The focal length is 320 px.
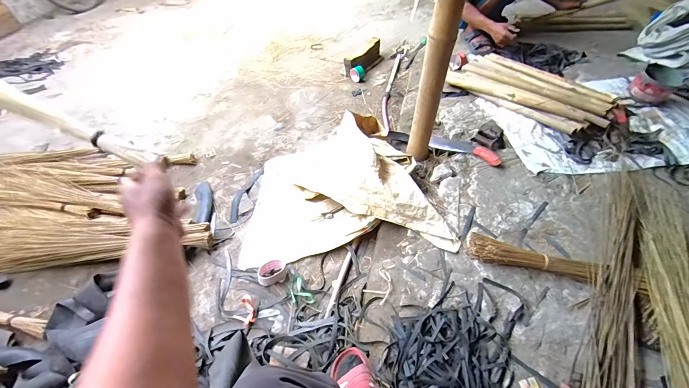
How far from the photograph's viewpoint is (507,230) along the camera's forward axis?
3.205ft

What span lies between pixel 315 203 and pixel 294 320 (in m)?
0.44

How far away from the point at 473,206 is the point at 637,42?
123.5cm

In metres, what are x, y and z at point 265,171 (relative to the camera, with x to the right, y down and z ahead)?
(-0.337, -0.095, 1.339)

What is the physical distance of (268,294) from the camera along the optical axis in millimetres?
1011

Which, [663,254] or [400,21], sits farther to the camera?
[400,21]

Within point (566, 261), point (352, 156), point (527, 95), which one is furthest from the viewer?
point (527, 95)

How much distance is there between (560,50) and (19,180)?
8.276 feet

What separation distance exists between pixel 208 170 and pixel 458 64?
1.30 meters

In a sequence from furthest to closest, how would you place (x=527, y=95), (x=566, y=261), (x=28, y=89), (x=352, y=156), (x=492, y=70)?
(x=28, y=89)
(x=492, y=70)
(x=527, y=95)
(x=352, y=156)
(x=566, y=261)

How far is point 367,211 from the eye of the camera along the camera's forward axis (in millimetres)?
1056

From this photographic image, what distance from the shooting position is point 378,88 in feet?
5.38

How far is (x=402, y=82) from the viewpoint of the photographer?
1.62 m

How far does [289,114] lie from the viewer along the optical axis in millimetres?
1642

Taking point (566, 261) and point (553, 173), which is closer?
point (566, 261)

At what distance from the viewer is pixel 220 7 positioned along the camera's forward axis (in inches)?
95.52

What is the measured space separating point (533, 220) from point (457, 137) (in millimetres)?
437

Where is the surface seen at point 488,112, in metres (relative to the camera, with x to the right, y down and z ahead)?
(0.603, -0.343, 1.324)

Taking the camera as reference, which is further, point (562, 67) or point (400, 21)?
point (400, 21)

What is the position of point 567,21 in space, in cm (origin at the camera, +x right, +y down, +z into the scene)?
(110.5, -85.5, 156.4)

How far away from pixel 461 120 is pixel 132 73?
6.442 ft

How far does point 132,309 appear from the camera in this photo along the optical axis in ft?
0.96

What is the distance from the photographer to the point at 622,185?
1009mm
